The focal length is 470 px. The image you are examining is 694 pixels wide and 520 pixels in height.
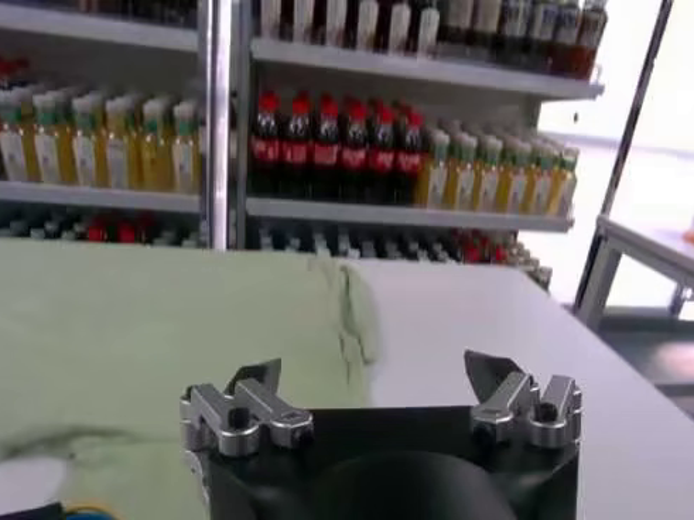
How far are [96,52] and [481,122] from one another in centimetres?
96.4

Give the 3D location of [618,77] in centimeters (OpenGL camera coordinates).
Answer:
(100.9, 67.9, -169.4)

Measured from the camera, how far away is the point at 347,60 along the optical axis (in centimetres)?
100.9

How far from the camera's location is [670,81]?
6.038 ft

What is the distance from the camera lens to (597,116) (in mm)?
1756

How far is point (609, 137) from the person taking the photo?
179.8 cm

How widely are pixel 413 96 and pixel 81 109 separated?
0.764m

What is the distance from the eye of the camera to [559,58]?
1132mm

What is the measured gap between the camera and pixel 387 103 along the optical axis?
119.7cm

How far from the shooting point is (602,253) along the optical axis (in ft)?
3.799

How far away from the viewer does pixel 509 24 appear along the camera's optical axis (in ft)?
3.531

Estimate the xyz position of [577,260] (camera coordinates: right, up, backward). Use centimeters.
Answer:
(99.2, -0.3, -196.4)

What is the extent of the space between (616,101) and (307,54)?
134.9 centimetres

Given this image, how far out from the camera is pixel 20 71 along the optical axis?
1064 mm

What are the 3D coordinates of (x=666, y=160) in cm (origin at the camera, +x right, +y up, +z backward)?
(141.0, 43.9, -199.7)
